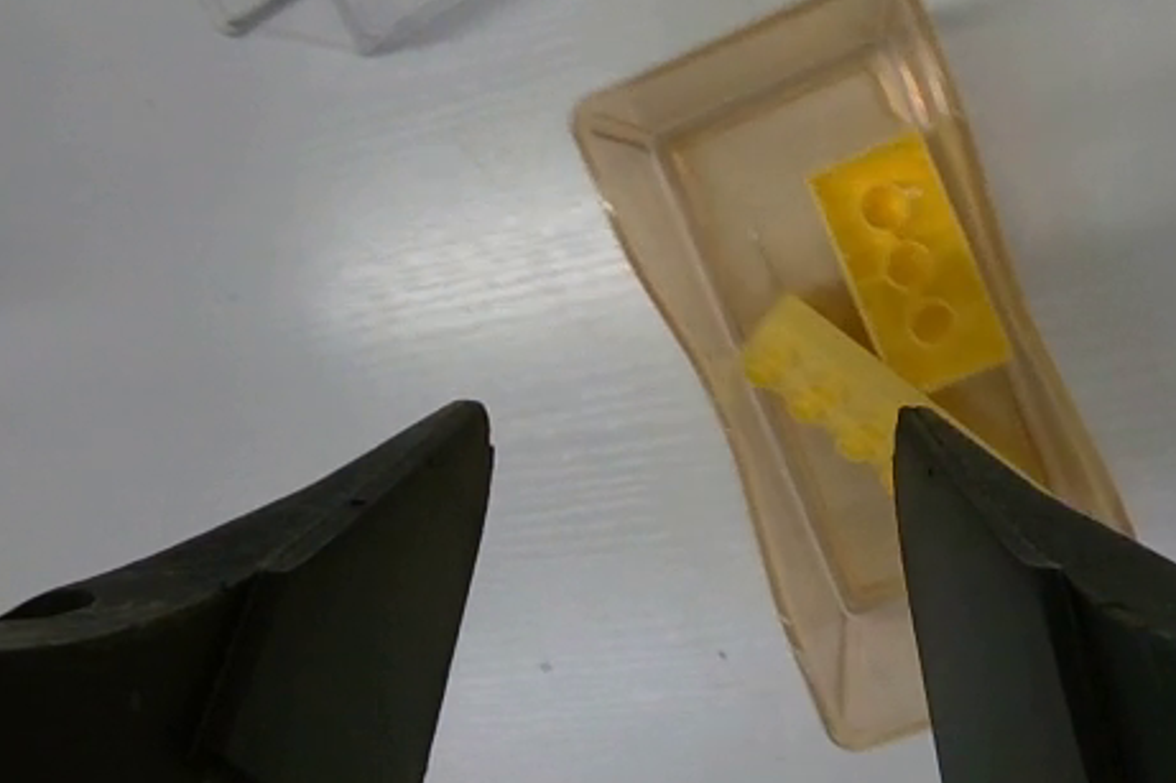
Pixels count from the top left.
End to end, the yellow brick at column 894, row 228 spans about 2.4 in.
The breadth of the yellow brick at column 894, row 228 is about 1.2 in.
The z-distance from the camera to the yellow brick at column 894, row 228 is 10.0 in.
